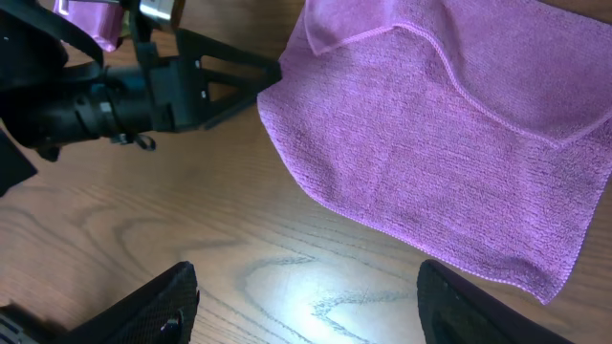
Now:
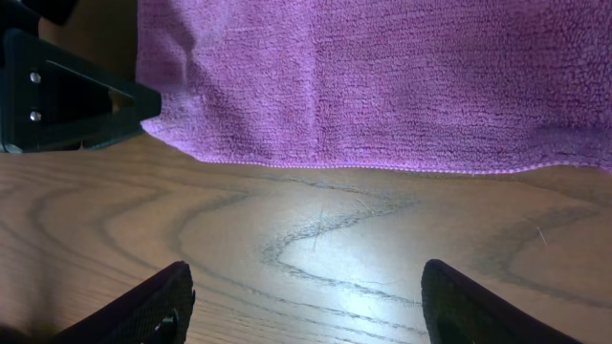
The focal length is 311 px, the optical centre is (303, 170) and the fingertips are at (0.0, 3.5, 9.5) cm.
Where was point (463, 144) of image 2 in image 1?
[463, 248]
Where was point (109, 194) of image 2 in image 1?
[193, 231]
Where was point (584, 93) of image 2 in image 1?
[545, 249]
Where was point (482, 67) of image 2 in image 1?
[492, 207]
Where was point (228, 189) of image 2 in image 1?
[298, 252]
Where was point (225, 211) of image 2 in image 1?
[290, 267]
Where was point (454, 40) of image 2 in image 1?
[481, 183]
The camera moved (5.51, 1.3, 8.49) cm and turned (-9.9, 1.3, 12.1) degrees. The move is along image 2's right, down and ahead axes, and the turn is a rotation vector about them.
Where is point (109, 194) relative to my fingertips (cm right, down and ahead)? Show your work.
In image 1: (193, 231)
Lens distortion: small
Without the rotation = (193, 231) rotated by (9.9, -1.3, -12.1) degrees = (197, 199)
Parallax in x = 197 - 109 = 88 px
Pixels from centre = 197 - 303 = -106 px
Depth = (focal length · move right - pixels from centre · move ahead) / parallax = (311 · 5.51 - (-106) · 8.49) / 88 = (1713.61 - (-899.94)) / 88 = 2613.55 / 88 = 29.7 cm
Right of the camera ≈ -18.7 cm
Down from the camera ≈ 2.3 cm
Offset = (right, down, depth) - fingertips = (-18.7, 2.3, 29.7) - (0.0, 3.5, 9.5) = (-18.7, -1.2, 20.2) cm
If I closed now, would that point be between the fingertips? no
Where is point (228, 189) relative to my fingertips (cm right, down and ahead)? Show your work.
In image 1: (298, 252)
Lens distortion: small
Without the rotation = (298, 252) rotated by (9.9, -1.3, -12.1) degrees = (302, 197)
Parallax in x = 302 - 228 = 74 px
Pixels from centre = 302 - 303 = -1 px
Depth = (focal length · move right - pixels from centre · move ahead) / parallax = (311 · 5.51 - (-1) · 8.49) / 74 = (1713.61 - (-8.49)) / 74 = 1722.1 / 74 = 23.3 cm
Right of the camera = (x - centre x) · depth / focal length = (228 - 303) · 23.3 / 311 = -5.6 cm
Down from the camera = (y - centre y) · depth / focal length = (189 - 170) · 23.3 / 311 = 1.4 cm
Offset = (right, down, depth) - fingertips = (-5.6, 1.4, 23.3) - (0.0, 3.5, 9.5) = (-5.6, -2.1, 13.8) cm
If I closed now, would that point be between the fingertips? no
